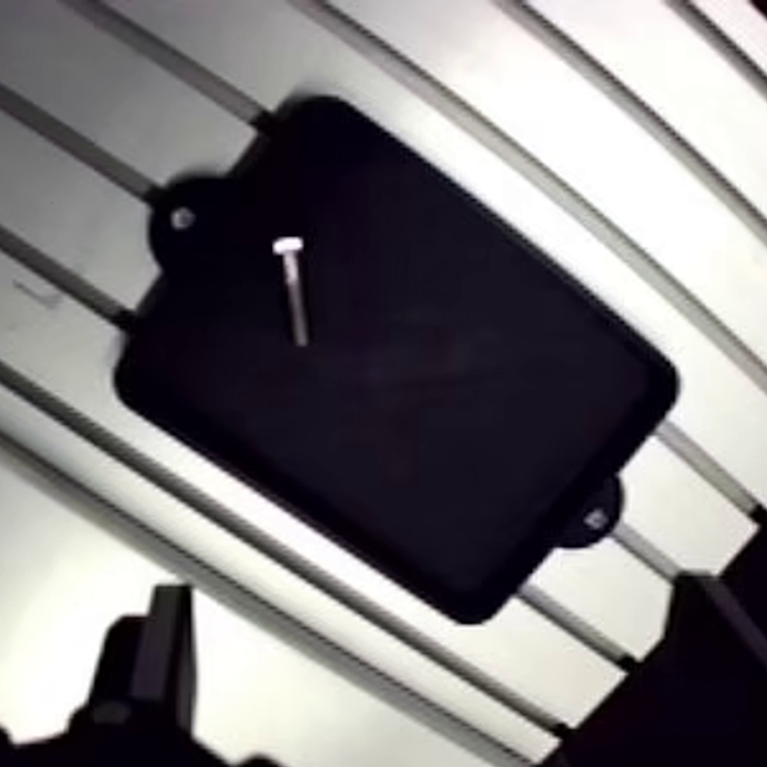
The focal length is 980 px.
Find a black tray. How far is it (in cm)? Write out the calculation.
Position in the image: (437, 431)
Edge pixels: (271, 495), (483, 212)
Apparent span = √((483 − 271)² + (495 − 212)²) = 354 px
Actual span ≈ 14.8 cm
Distance from the camera = focal length × actual span / apparent span = 980 × 14.8 / 354 = 41.0 cm
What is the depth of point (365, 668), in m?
0.461
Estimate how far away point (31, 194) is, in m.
0.379
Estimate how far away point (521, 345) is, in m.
0.396
